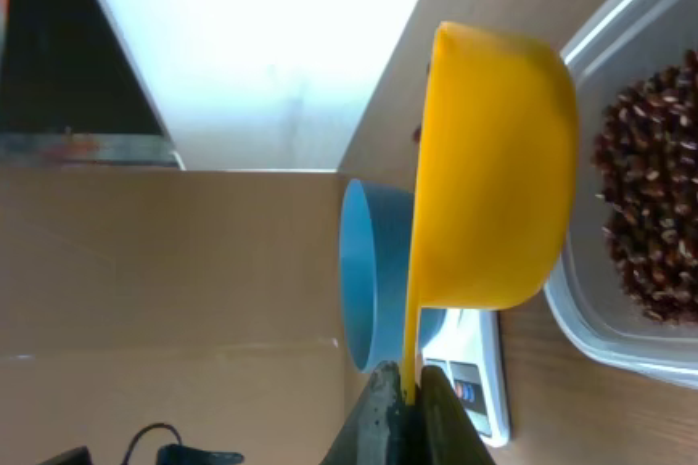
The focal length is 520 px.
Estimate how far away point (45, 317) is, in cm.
104.7
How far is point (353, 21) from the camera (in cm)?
69.4
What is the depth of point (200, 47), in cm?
73.7
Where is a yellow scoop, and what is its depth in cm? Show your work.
Pixel: (494, 190)
Opposite edges: (416, 210), (565, 226)
Apparent size = √((565 - 416)² + (226 - 210)²) = 150 px
Real size ≈ 3.0 cm
Depth = focal length · real size / apparent size = 520 · 3.0 / 150 = 10.4 cm
